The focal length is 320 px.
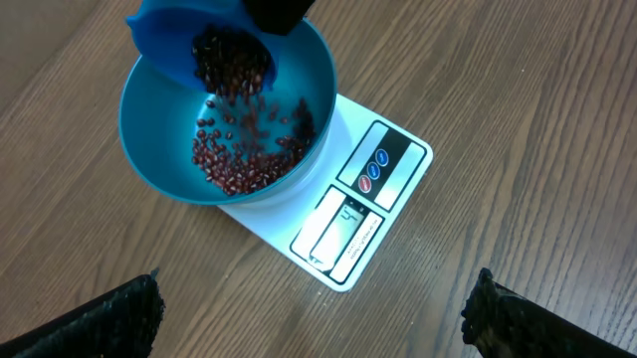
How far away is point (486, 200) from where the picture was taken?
0.925 feet

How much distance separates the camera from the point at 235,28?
17.7 cm

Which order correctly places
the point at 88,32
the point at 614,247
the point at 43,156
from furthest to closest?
the point at 88,32
the point at 43,156
the point at 614,247

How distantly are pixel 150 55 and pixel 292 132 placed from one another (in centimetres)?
12.5

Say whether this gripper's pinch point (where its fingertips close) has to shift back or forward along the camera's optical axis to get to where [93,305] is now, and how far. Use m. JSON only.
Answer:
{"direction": "back", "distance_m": 0.023}

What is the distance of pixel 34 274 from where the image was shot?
1.076 feet

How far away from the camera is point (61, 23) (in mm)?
433

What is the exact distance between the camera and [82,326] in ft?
0.22

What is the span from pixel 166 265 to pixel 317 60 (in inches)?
9.22

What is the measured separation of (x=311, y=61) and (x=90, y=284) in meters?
0.30

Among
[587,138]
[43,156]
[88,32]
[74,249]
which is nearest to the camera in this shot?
[587,138]

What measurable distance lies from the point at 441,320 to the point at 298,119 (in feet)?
0.68

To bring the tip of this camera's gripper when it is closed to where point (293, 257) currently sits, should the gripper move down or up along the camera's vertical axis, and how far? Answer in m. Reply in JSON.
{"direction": "down", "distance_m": 0.031}

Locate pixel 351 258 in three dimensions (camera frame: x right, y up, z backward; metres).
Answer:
(0.026, -0.065, -0.269)

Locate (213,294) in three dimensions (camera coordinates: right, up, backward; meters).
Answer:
(-0.097, -0.105, -0.293)

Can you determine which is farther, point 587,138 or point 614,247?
point 587,138

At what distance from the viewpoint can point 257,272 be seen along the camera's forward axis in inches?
11.52

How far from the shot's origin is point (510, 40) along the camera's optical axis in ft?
1.06

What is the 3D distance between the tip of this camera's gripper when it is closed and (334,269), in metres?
0.18

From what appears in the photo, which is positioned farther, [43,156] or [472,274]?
[43,156]

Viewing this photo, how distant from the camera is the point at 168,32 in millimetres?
184

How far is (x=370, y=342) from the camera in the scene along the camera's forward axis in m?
0.26

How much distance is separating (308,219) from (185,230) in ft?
0.42

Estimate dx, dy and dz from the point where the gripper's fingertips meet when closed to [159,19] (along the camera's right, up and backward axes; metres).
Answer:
(-0.086, 0.121, -0.079)

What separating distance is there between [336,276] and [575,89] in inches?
11.03

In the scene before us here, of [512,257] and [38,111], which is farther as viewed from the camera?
[38,111]

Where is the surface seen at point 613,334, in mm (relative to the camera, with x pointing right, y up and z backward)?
(220, -116, -240)
